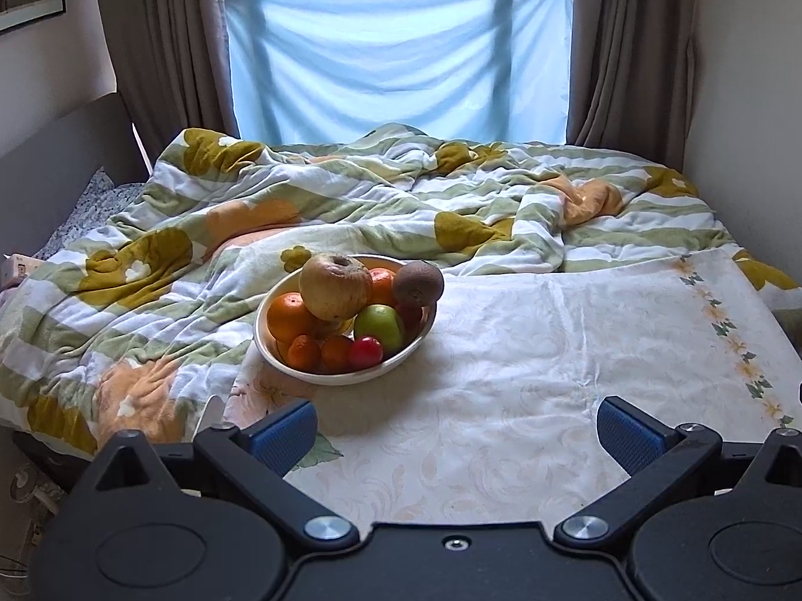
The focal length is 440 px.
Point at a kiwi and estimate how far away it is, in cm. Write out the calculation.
Location: (419, 280)
Opposite edges: (393, 283), (443, 283)
Apparent size = 443 - 393 = 50 px
Physical size: about 4.9 cm
Distance from the camera = focal length * physical size / apparent size = 440 * 4.9 / 50 = 43.1 cm
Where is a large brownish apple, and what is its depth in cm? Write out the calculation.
Location: (334, 283)
Opposite edges: (299, 287), (371, 287)
Apparent size = 371 - 299 = 72 px
Physical size: about 6.7 cm
Distance from the camera = focal length * physical size / apparent size = 440 * 6.7 / 72 = 40.9 cm
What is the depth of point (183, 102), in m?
1.19
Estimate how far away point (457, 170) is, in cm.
120.5
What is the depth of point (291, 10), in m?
1.22
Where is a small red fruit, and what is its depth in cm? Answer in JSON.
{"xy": [367, 352], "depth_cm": 37.2}
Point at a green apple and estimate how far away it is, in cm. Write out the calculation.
Location: (379, 323)
Opposite edges: (358, 314), (404, 340)
Apparent size = sqrt((404 - 358)^2 + (340 - 314)^2) = 53 px
Physical size: about 4.9 cm
Distance from the camera = focal length * physical size / apparent size = 440 * 4.9 / 53 = 40.7 cm
